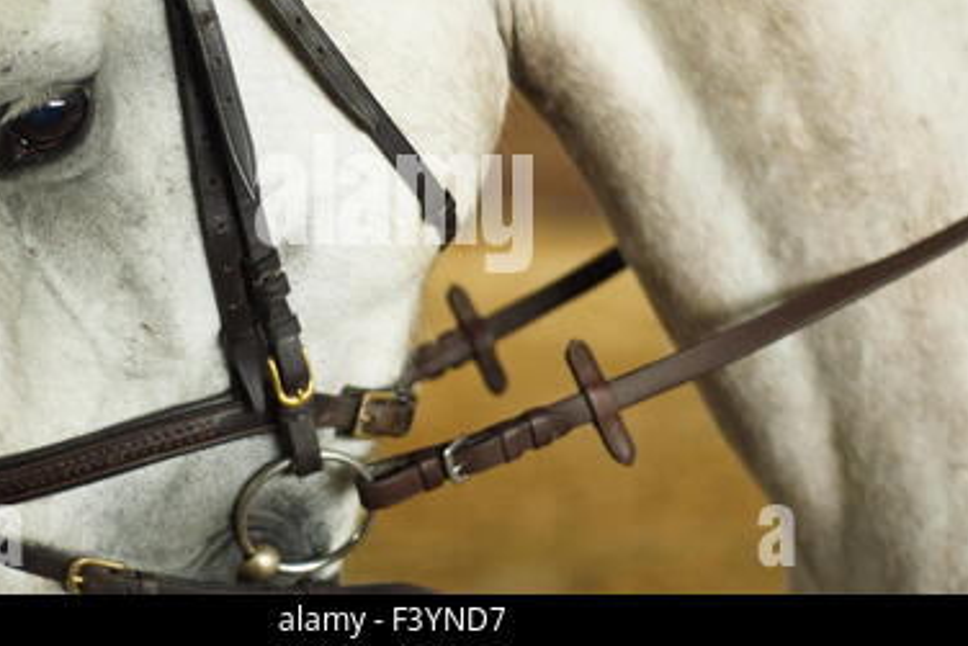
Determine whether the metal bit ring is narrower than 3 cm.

No.

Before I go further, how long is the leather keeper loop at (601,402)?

7 cm.

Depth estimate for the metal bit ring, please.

109 cm.

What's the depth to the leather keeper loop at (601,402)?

109 cm.

